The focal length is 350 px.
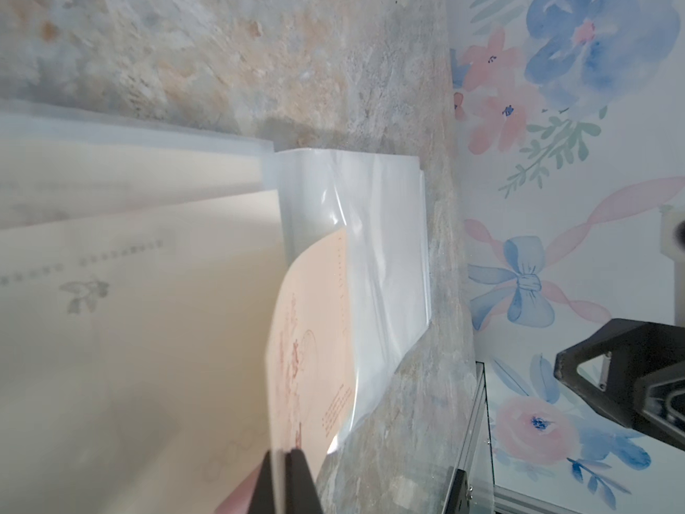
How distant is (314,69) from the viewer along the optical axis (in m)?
0.206

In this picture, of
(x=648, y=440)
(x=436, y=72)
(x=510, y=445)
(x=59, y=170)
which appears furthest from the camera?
(x=510, y=445)

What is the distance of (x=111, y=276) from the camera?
0.083 meters

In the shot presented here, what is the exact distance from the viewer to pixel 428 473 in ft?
1.291

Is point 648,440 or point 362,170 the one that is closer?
point 362,170

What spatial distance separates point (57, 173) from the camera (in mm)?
75

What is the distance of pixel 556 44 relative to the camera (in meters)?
0.482

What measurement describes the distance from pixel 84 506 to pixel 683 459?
787 mm

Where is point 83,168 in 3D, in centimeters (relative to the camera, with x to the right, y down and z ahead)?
(-6.7, -2.1, 8.0)

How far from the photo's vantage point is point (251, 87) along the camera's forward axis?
0.159 metres

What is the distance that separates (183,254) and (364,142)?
189 mm

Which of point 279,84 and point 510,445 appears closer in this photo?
point 279,84

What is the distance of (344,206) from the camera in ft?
0.664

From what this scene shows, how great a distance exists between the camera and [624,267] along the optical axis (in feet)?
1.766

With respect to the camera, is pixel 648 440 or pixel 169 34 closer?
pixel 169 34

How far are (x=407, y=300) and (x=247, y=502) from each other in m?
0.208

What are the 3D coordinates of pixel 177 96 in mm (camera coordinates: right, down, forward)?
(-62, -56, 123)

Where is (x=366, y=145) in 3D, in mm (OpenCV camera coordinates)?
(15, -77, 267)

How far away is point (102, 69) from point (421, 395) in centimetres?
36.6

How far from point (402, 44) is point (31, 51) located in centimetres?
31.1

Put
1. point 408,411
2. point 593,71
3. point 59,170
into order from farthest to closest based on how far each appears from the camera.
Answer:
1. point 593,71
2. point 408,411
3. point 59,170

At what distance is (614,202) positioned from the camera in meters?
0.516

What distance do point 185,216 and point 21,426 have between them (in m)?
0.064
